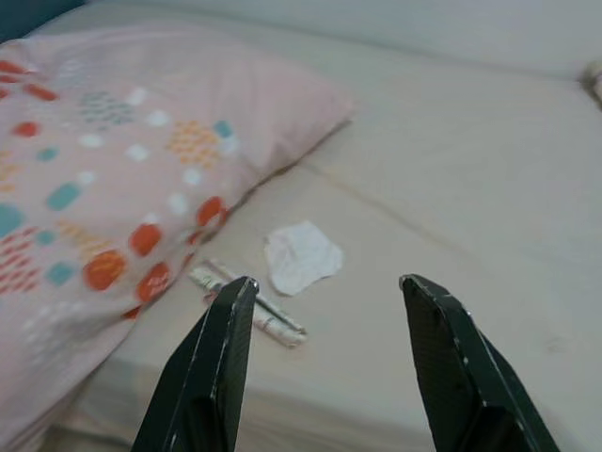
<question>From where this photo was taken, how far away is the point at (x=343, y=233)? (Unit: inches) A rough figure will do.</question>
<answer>approximately 20 inches</answer>
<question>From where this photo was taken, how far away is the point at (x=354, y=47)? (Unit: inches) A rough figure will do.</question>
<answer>approximately 35 inches</answer>
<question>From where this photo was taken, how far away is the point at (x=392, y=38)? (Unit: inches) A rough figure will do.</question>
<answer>approximately 36 inches</answer>
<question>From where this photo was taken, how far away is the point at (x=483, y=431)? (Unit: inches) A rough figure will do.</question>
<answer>approximately 3 inches</answer>
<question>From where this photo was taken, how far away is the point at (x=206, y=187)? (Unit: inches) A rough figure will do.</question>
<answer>approximately 16 inches</answer>
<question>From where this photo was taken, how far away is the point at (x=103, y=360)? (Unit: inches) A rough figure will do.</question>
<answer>approximately 14 inches</answer>
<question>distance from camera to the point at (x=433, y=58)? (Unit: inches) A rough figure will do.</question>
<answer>approximately 35 inches</answer>
